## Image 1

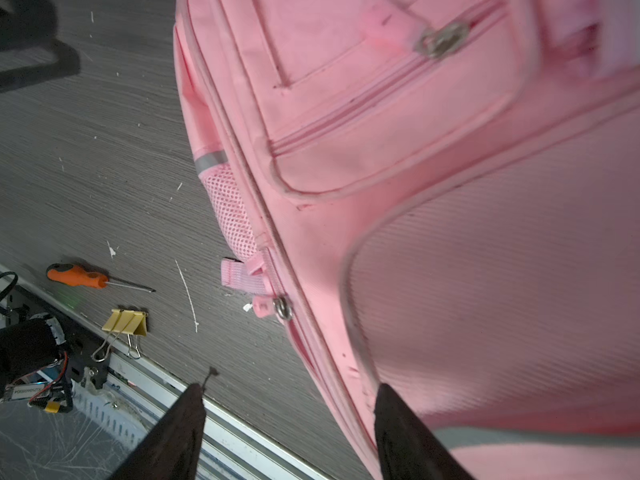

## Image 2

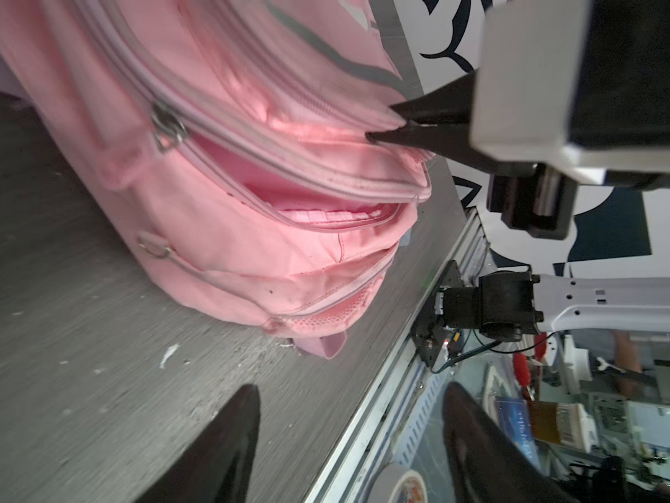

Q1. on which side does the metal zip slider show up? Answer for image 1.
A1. Right

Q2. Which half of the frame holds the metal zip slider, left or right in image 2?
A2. Left

